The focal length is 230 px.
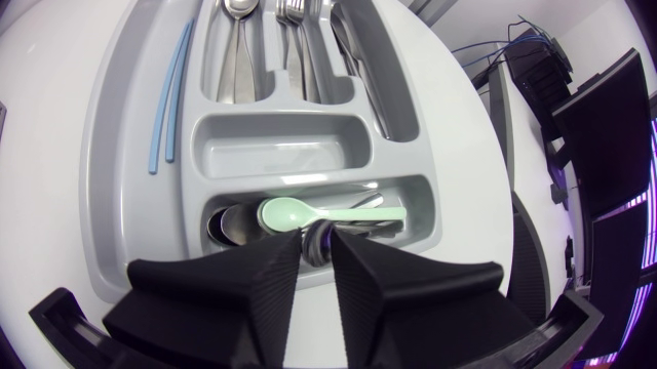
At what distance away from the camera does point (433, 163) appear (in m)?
0.20

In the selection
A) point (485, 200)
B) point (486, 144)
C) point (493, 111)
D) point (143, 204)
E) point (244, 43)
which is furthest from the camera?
point (493, 111)

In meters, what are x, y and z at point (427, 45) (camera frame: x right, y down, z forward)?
(0.200, -0.235, 0.351)

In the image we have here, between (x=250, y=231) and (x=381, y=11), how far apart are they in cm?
28.0

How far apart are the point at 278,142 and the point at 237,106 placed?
1.88 inches

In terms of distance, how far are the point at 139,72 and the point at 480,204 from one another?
447mm

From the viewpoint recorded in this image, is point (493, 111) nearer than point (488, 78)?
Yes

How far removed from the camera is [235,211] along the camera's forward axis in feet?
0.48

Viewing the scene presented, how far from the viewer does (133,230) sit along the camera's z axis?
5.17 inches

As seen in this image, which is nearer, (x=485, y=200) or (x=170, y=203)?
(x=170, y=203)

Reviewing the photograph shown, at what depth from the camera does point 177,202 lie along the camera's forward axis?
0.496ft

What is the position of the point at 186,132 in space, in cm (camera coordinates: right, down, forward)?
(-8.2, -2.5, 12.7)

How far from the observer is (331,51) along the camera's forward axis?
0.713 feet

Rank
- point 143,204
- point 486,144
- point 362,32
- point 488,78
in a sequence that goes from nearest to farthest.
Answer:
point 143,204, point 362,32, point 486,144, point 488,78

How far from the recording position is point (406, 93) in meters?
0.21

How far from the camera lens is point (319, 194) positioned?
0.17m

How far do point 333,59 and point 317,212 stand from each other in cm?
15.2

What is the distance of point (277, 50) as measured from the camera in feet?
0.63

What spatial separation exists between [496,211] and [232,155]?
375mm

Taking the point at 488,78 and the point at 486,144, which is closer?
the point at 486,144

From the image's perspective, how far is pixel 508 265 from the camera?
27.7 cm

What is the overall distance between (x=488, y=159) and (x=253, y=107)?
0.37 m

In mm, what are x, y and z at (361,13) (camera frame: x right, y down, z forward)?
(56, -208, 251)
